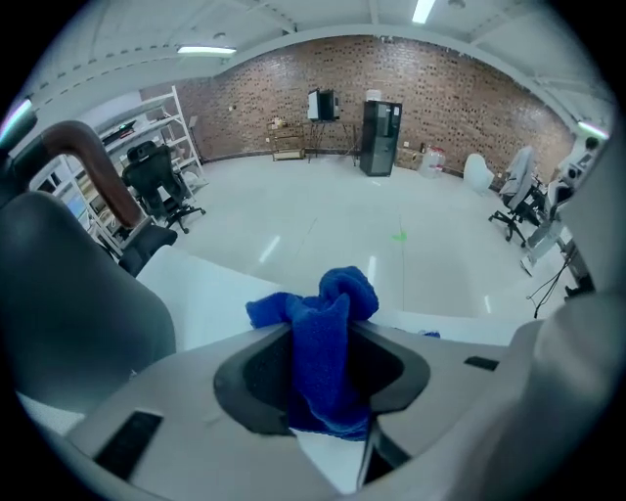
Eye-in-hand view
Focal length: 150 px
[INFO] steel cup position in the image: No steel cup in view
